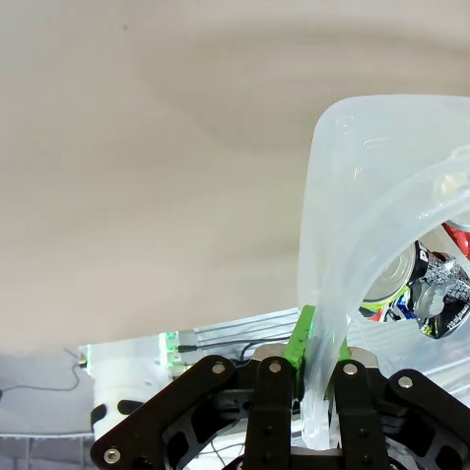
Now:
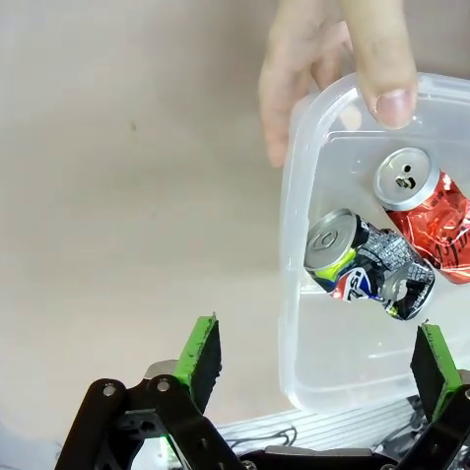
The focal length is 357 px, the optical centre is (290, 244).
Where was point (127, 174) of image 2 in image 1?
out of view
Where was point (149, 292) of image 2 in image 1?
[125, 127]
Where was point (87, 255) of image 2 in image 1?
[40, 80]
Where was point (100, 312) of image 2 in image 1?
[61, 162]
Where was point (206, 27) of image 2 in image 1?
out of view
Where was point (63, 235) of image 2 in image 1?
[11, 56]
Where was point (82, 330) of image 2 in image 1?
[38, 191]
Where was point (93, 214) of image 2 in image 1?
[49, 21]
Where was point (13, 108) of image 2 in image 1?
out of view
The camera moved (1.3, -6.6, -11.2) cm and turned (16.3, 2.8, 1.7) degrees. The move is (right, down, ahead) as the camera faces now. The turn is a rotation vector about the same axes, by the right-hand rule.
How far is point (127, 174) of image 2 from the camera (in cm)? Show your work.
Same point in image 1: out of view, so can't triangulate
Depth by eye ≈ 30.9 cm
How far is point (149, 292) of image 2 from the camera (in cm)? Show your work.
Same point in image 1: (125, 127)
Lens distortion: too large to triangulate
Depth by eye ≈ 36.3 cm
